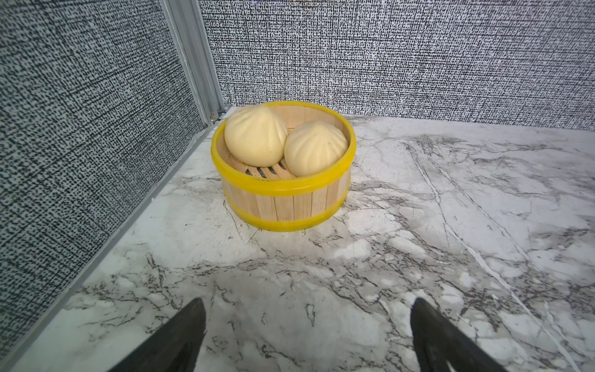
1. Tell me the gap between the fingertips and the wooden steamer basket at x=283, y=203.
11.1 centimeters.
